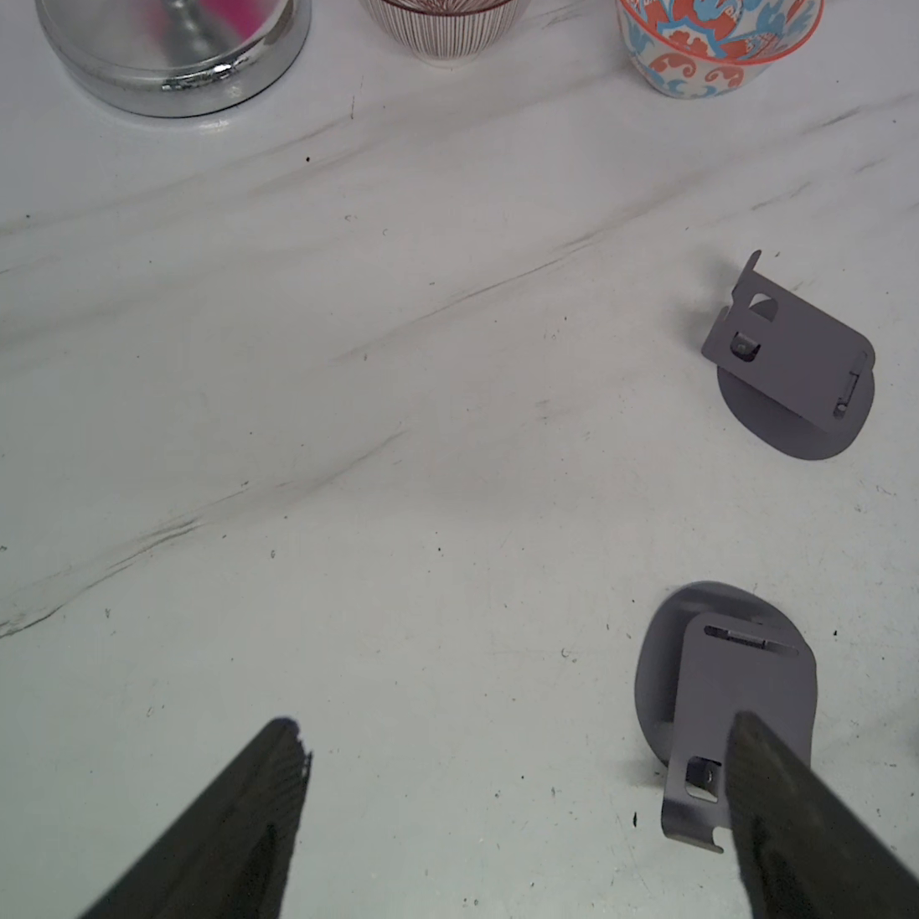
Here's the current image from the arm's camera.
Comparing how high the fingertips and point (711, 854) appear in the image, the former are higher.
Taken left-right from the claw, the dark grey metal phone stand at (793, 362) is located 151mm to the right.
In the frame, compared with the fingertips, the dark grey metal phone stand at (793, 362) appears higher.
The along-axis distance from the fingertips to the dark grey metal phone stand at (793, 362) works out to 201mm.
